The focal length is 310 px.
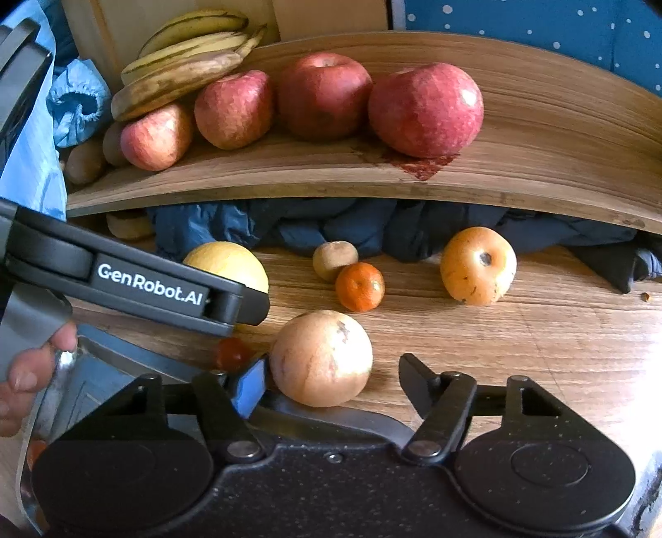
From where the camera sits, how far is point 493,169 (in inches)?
6.35

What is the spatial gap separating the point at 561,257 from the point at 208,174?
275 mm

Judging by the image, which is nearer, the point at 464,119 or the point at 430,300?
the point at 464,119

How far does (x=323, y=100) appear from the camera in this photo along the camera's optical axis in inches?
6.46

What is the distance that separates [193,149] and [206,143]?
12 mm

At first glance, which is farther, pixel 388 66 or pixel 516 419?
pixel 388 66

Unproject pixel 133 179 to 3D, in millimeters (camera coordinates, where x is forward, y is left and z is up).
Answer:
(231, 186, 100)

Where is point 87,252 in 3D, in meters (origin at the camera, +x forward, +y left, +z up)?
(0.080, 0.084, 0.012)

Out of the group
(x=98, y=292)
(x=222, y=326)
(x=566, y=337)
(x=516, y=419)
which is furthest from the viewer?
(x=566, y=337)

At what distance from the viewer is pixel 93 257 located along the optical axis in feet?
0.271

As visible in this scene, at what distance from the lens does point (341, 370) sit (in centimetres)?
13.4

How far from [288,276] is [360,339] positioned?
0.097 m

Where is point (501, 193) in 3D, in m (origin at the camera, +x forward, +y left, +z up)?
(0.153, -0.095, 0.053)

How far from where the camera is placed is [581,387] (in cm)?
13.8

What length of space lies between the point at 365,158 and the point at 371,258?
0.072 meters

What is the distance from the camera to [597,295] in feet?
0.557

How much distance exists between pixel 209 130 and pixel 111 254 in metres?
0.146

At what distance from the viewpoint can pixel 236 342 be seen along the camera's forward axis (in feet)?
0.569

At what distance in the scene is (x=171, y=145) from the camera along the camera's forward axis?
20.2 centimetres

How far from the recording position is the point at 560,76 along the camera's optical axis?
15.0 cm

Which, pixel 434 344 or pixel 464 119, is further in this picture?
pixel 434 344

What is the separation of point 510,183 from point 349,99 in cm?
10.9

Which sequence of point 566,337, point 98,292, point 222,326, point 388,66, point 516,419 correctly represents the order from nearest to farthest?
point 516,419, point 98,292, point 222,326, point 566,337, point 388,66
